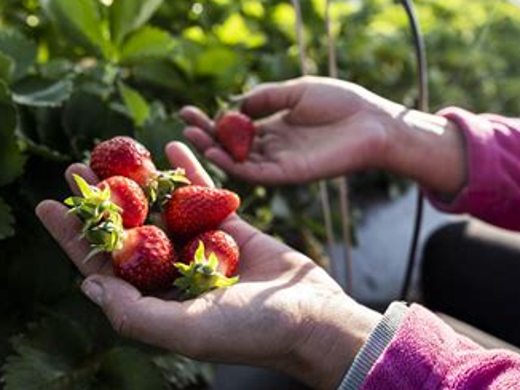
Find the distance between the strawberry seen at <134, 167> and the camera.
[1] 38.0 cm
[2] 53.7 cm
[2] 53.7 cm
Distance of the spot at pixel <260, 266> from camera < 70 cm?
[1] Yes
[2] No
[1] Yes
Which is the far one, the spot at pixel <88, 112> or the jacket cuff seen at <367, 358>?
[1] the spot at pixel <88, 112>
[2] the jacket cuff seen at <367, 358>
[1] the spot at pixel <88, 112>
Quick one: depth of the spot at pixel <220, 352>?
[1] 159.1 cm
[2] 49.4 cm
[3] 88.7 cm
[2] 49.4 cm
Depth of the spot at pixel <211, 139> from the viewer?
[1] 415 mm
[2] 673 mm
[2] 673 mm
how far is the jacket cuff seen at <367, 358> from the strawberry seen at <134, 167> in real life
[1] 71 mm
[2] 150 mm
[2] 150 mm
